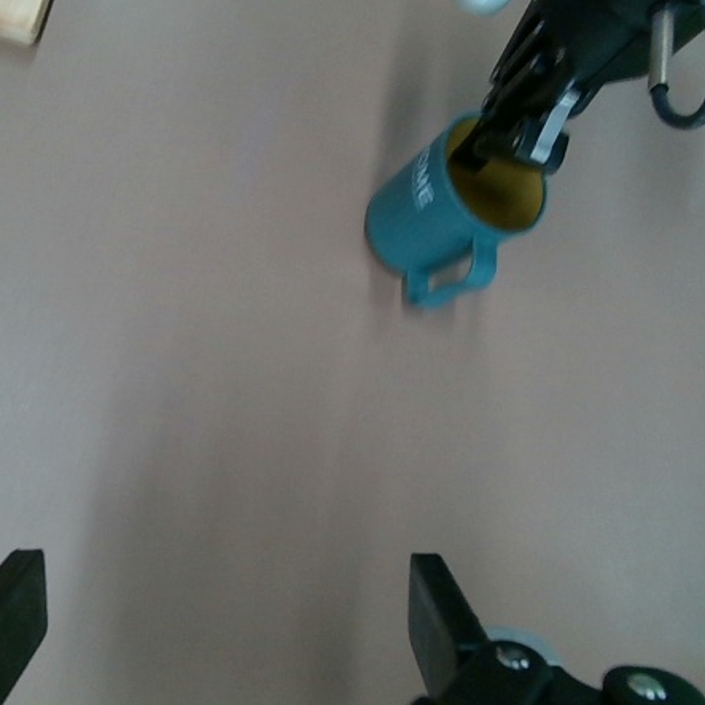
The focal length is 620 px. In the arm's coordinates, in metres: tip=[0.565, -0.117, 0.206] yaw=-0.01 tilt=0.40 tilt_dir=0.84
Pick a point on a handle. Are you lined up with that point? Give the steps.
Handle: pixel (428, 298)
Spot straight below the gripper: (158, 507)
Offset right in the image ≈ 0.173 m
Offset up in the image ≈ 0.130 m
Image right, in the arm's axes = (cos(yaw), sin(yaw)) = (cos(-0.01), sin(-0.01)) = (1.000, -0.010)
Image up, in the arm's axes = (-sin(yaw), cos(yaw)) = (0.010, 1.000)
Move = offset right × image right + offset up × image up = 0.173 × (1.000, -0.010) + 0.130 × (0.010, 1.000) = (0.174, 0.128) m
Goal = tip + move = (0.565, -0.117) + (0.174, 0.128) = (0.739, 0.011) m
Length of the move = √(0.174² + 0.128²) = 0.216 m
Lined up (within 0.02 m)? 0.216 ≥ 0.02, so no
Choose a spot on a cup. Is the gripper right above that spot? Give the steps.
Cup: pixel (440, 215)
Spot straight below the gripper: (158, 507)
Offset right in the image ≈ 0.152 m
Offset up in the image ≈ 0.165 m
Image right, in the arm's axes = (cos(yaw), sin(yaw)) = (cos(-0.01), sin(-0.01)) = (1.000, -0.010)
Image up, in the arm's axes = (-sin(yaw), cos(yaw)) = (0.010, 1.000)
Move = offset right × image right + offset up × image up = 0.152 × (1.000, -0.010) + 0.165 × (0.010, 1.000) = (0.154, 0.163) m
Goal = tip + move = (0.565, -0.117) + (0.154, 0.163) = (0.719, 0.046) m
Length of the move = √(0.154² + 0.163²) = 0.224 m
Lined up (within 0.02 m)? 0.224 ≥ 0.02, so no
